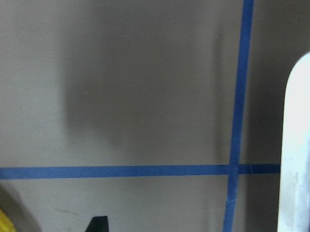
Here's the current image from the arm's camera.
The gripper must shift which way to line up with the white metal handle at pixel column 298, row 152, left or right? Right
how far is the white metal handle at pixel column 298, row 152 off the gripper line vertically in the hand cam 4.4 cm up
